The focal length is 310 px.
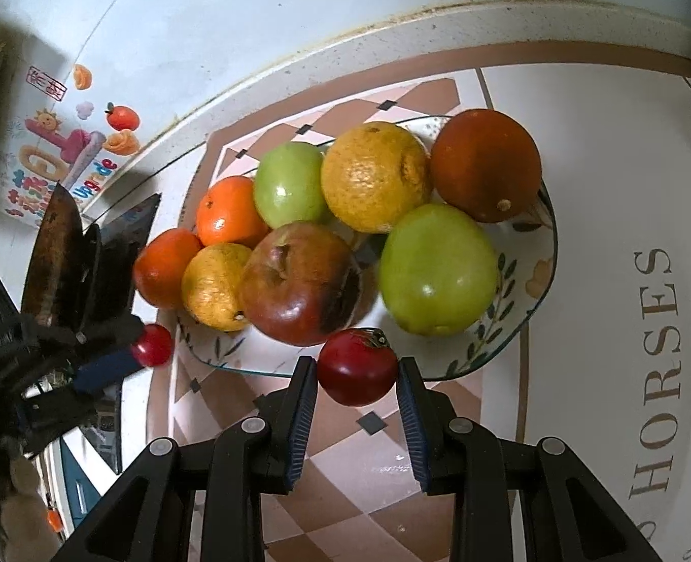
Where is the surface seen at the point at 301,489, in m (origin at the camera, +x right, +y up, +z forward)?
(-0.030, -0.136, 0.171)

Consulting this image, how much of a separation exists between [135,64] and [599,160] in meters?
0.449

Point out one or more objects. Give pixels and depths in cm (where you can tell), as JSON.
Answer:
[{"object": "glass plate", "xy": [517, 323]}, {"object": "small red tomato", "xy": [358, 367], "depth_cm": 10.9}, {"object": "white wall", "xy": [307, 2]}, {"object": "bruised red apple", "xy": [302, 291], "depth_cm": 14.0}]

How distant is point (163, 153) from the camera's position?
384 mm

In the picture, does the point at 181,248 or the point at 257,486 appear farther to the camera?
the point at 181,248

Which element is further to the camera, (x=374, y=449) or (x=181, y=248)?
(x=181, y=248)

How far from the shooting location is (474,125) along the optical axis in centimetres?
11.3

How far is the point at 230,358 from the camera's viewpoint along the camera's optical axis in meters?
0.199

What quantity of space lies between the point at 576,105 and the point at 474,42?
0.113m

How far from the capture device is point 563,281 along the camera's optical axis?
0.453 feet

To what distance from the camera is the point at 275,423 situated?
0.080m

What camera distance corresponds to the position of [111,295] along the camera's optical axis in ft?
1.226

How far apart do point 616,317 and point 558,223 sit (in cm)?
6.3

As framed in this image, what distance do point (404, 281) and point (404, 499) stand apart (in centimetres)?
12.4

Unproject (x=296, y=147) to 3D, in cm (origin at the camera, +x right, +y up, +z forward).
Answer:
(-3.0, 8.2, 17.9)

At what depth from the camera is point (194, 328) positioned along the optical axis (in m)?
0.225

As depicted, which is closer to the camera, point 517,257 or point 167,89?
point 517,257

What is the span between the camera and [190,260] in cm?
20.0
